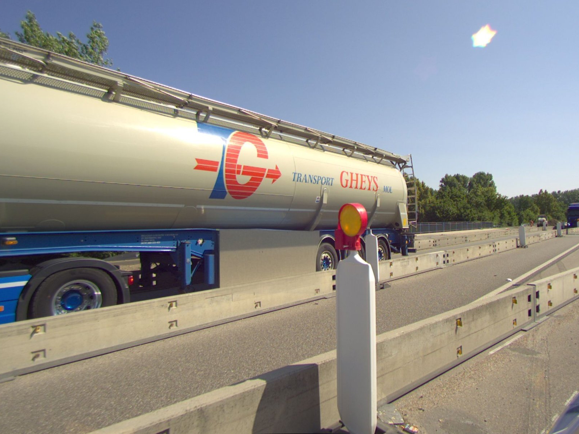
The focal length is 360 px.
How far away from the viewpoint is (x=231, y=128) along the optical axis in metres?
7.27

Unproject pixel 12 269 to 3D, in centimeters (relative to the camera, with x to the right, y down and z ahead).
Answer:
(-387, 71, 519)

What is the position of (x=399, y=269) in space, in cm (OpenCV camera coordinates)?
(290, 134, 939)

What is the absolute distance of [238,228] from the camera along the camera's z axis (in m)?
7.90

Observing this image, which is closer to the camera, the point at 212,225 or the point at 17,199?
the point at 17,199

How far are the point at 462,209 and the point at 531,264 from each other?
54021 millimetres

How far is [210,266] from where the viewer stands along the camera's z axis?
7119 mm

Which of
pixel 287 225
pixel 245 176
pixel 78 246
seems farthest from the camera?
pixel 287 225

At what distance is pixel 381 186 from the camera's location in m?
10.8

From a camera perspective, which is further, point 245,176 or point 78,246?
point 245,176

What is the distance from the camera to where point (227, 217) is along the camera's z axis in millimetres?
7338

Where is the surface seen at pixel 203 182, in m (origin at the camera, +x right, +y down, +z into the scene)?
(-1.53, -0.59, 6.53)

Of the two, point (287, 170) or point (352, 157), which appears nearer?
point (287, 170)

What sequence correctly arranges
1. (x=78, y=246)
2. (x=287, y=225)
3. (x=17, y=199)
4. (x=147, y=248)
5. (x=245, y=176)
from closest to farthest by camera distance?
(x=17, y=199)
(x=78, y=246)
(x=147, y=248)
(x=245, y=176)
(x=287, y=225)

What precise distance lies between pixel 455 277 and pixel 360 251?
2514 millimetres

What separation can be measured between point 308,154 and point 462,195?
7551 centimetres

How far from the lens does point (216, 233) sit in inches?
287

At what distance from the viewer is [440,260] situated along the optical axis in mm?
11334

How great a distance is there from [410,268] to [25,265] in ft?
27.9

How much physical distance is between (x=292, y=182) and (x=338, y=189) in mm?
1760

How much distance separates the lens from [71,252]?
5693 millimetres

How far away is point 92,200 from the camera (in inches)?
211

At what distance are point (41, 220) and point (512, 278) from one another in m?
9.63
